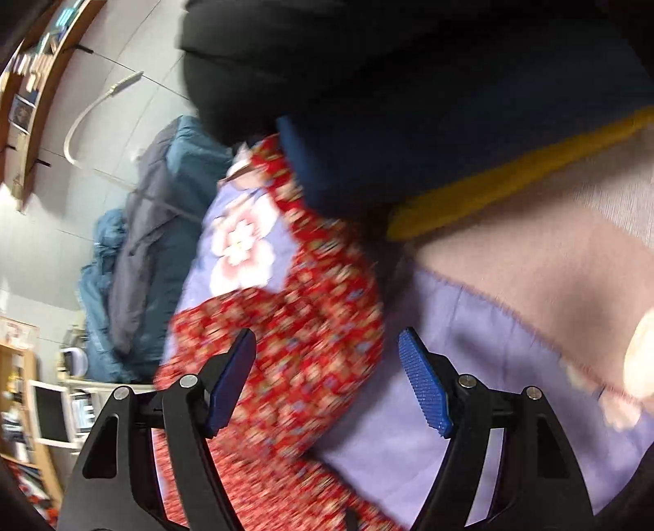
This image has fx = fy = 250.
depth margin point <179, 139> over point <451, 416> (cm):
64
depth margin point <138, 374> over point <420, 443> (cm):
91
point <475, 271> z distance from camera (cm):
16
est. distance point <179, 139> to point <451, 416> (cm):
99
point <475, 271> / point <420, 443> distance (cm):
14
